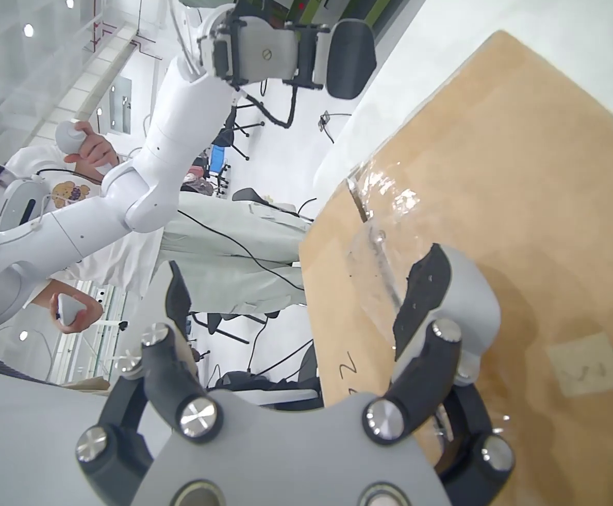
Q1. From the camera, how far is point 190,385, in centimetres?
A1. ~6.3 centimetres

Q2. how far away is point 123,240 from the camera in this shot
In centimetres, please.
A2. ~58.1 centimetres

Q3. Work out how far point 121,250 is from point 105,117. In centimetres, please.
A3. ~622.0 centimetres

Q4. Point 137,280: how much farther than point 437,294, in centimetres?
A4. ~54.2 centimetres

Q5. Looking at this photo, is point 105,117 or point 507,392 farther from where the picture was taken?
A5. point 105,117

